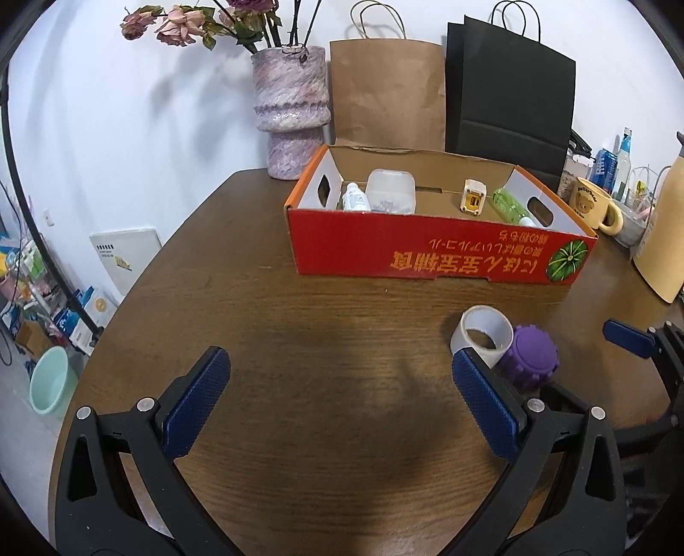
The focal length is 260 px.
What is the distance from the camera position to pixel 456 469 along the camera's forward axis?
11.1 centimetres

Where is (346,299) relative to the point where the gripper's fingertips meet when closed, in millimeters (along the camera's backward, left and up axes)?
(-92, -6, 11)

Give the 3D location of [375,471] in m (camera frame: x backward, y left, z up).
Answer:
(-0.116, -0.020, -0.114)

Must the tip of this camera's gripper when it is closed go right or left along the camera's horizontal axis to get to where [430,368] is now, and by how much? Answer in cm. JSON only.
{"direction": "right", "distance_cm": 6.4}

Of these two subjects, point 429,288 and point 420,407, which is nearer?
point 420,407

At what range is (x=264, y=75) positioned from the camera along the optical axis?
1.011ft

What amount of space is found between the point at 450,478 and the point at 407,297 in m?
0.151

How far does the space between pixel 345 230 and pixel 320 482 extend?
0.178 metres

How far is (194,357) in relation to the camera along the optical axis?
17.5 centimetres

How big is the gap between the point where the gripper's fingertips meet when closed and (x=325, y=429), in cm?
6.2

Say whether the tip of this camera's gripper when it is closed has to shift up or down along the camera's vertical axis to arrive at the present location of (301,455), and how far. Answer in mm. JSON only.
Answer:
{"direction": "down", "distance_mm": 73}

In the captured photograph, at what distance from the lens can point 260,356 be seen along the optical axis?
7.04 inches

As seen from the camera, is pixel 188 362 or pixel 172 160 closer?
pixel 188 362

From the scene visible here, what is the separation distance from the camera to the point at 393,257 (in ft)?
0.727

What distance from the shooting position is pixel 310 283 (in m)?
0.238

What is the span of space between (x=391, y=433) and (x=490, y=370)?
0.276 feet

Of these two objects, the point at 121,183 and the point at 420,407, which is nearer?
the point at 420,407

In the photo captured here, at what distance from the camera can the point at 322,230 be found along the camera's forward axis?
0.210m

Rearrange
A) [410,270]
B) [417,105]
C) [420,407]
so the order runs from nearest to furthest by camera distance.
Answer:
[420,407], [410,270], [417,105]

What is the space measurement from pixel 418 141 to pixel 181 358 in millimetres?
461

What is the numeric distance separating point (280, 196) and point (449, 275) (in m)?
0.277

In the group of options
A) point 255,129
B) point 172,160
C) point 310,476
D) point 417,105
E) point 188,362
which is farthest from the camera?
point 172,160

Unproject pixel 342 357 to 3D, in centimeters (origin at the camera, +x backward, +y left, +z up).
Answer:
(-18.0, -0.2, -6.1)

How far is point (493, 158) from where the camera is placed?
1.228 ft

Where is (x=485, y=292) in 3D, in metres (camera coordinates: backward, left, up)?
(-0.224, -0.139, -0.020)

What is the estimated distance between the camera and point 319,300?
22.3 cm

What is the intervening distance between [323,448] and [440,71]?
0.528 meters
